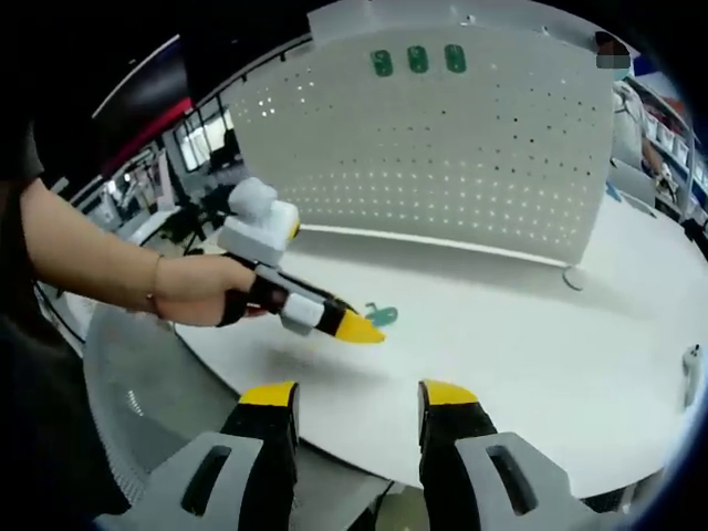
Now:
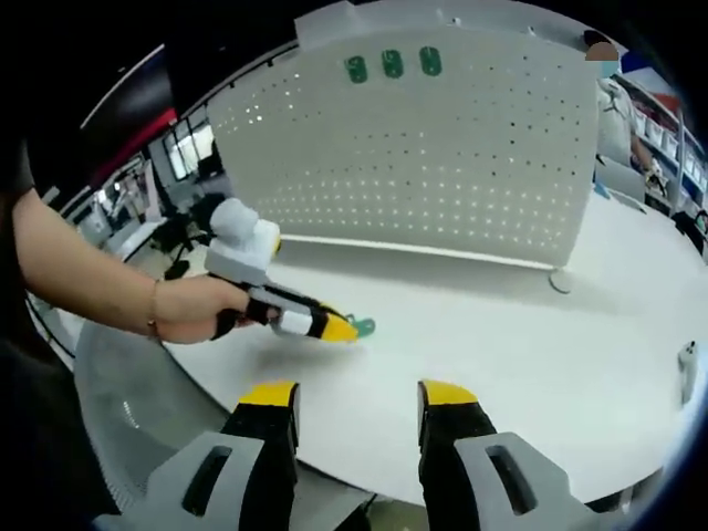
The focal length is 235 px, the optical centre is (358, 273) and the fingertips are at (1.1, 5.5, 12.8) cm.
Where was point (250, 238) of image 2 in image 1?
[267, 215]
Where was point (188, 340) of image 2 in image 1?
[196, 321]
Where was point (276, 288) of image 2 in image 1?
[290, 277]
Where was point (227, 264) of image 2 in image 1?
[242, 242]
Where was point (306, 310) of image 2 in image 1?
[320, 299]
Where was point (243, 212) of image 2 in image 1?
[261, 190]
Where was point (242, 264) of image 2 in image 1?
[258, 243]
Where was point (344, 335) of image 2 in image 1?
[358, 326]
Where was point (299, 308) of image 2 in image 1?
[312, 296]
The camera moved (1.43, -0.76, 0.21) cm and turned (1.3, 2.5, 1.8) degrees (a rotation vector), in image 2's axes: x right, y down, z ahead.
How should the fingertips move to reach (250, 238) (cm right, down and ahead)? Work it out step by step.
Match in image 1: (267, 215)
Lens distortion: too large to triangulate
Depth ~ 19.9 cm
Right of the camera ~ -10.0 cm
Down from the camera ~ -3.3 cm
From the fingertips = (right, down, depth) - fingertips = (-10.0, -3.3, 19.9) - (1.1, 5.5, 12.8) = (-11.1, -8.8, 7.1) cm
Would closing now pinch that exact spot? no
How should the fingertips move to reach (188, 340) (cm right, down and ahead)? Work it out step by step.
Match in image 1: (196, 321)
Lens distortion: too large to triangulate
Depth ~ 18.3 cm
Right of the camera ~ -17.0 cm
Down from the camera ~ 6.7 cm
From the fingertips = (right, down, depth) - fingertips = (-17.0, 6.7, 18.3) - (1.1, 5.5, 12.8) = (-18.1, 1.2, 5.5) cm
Would closing now pinch that exact spot? no
